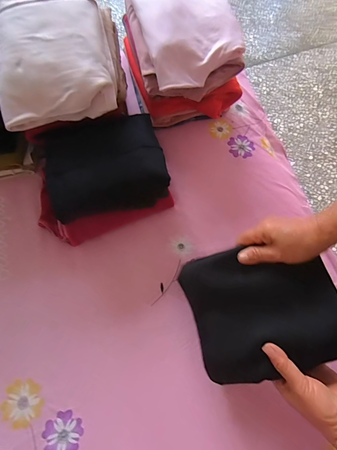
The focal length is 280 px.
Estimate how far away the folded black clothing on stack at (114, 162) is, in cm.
50.2
